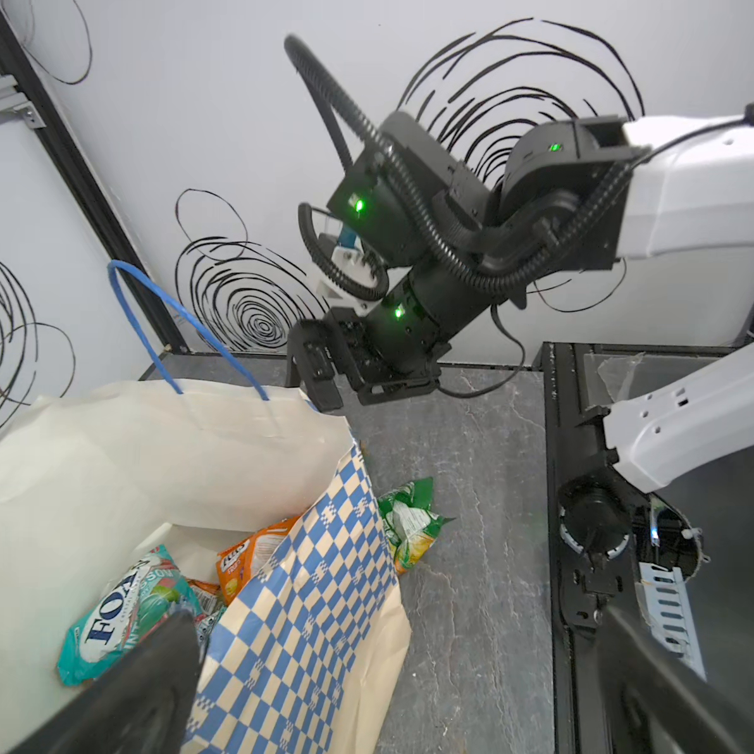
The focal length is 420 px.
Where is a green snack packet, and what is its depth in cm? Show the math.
Position in the image: (410, 523)
Edge pixels: (397, 489), (426, 549)
Apparent size = √((426 − 397)² + (549 − 489)²) = 67 px
Actual size ≈ 7.1 cm
Distance from the camera = focal length × actual size / apparent size = 420 × 7.1 / 67 = 44.5 cm
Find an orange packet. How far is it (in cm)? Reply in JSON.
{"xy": [246, 557], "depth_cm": 38.4}
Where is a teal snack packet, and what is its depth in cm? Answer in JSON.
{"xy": [153, 591], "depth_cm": 38.2}
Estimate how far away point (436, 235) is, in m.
0.257
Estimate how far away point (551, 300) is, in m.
0.647
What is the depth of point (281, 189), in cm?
62.4
